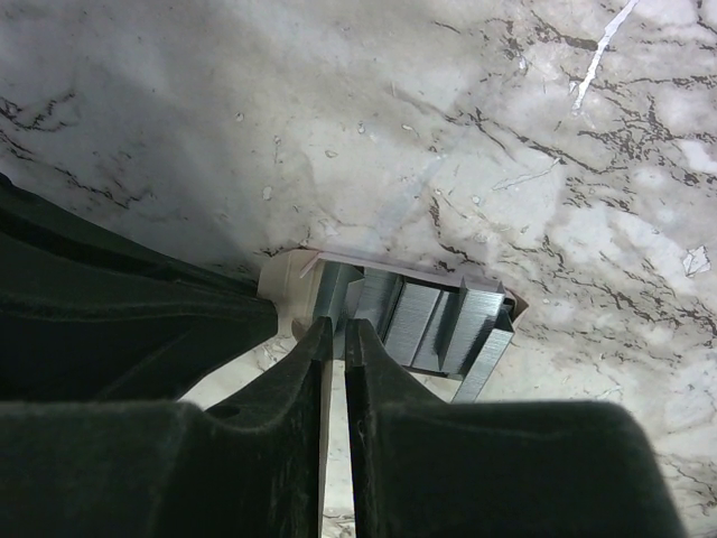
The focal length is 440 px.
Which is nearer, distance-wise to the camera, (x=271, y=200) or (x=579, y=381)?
(x=271, y=200)

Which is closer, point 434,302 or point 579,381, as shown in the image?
point 434,302

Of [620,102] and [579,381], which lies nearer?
[620,102]

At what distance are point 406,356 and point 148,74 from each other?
0.12 meters

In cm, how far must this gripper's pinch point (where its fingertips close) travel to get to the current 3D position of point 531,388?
8.9

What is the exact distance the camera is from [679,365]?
172 millimetres

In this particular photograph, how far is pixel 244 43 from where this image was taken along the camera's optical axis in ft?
0.37

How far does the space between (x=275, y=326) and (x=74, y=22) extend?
0.335 ft

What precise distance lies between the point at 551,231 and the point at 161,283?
0.385ft

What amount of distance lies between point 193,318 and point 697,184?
0.500 ft

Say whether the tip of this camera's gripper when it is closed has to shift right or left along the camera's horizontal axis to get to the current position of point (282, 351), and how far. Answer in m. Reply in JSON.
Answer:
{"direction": "left", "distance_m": 0.024}

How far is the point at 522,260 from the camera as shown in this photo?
0.15 meters

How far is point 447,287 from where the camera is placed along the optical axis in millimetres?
146

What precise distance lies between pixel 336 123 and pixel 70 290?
0.08 metres

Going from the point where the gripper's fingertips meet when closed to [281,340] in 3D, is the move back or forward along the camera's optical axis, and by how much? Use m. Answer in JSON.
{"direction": "forward", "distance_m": 0.021}

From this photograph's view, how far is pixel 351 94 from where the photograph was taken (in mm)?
120

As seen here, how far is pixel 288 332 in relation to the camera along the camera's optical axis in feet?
0.55

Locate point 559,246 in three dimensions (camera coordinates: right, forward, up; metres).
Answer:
(0.065, 0.144, 0.008)

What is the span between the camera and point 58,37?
114 millimetres

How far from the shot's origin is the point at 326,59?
0.12 meters

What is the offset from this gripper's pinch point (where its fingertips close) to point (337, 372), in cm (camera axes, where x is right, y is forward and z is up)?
(-0.2, 3.0, -2.3)

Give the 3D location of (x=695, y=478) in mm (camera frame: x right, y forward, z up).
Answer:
(162, 212, -100)

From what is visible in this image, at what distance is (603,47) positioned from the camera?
11.2cm

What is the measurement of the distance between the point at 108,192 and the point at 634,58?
0.512ft

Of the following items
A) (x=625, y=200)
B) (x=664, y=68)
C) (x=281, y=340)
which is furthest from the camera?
(x=281, y=340)

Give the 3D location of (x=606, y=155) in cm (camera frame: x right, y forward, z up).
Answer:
(7.1, 12.7, 3.4)

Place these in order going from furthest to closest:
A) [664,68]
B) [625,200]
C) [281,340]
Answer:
1. [281,340]
2. [625,200]
3. [664,68]
